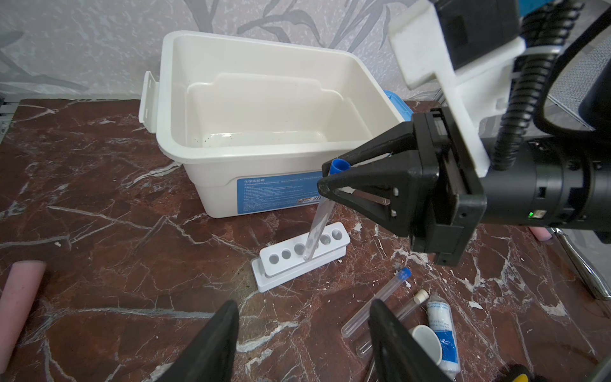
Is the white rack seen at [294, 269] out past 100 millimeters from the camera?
Yes
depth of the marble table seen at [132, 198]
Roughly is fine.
~341 millimeters
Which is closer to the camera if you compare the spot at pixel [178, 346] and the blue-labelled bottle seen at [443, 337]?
The spot at pixel [178, 346]
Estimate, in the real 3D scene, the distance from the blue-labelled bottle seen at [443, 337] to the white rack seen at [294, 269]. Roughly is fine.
~238 millimeters
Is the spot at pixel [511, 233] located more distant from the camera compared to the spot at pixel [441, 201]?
Yes
